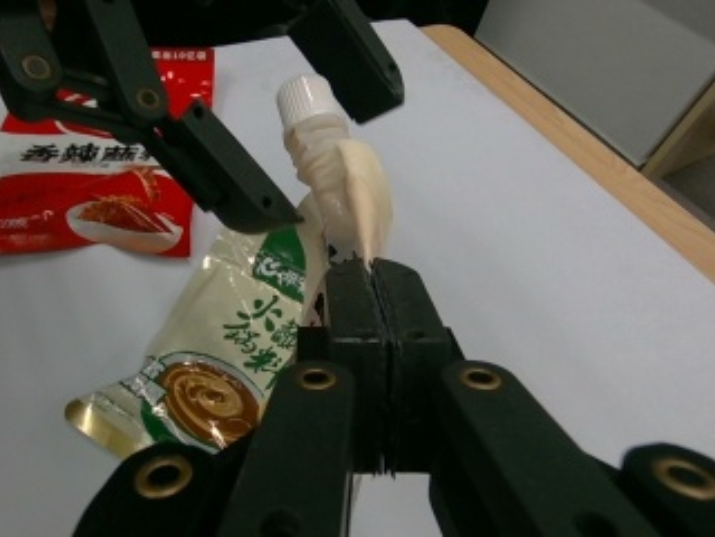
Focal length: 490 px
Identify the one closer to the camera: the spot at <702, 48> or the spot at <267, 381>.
the spot at <267, 381>
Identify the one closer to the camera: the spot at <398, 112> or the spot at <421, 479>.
the spot at <421, 479>
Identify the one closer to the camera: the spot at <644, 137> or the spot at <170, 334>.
the spot at <170, 334>
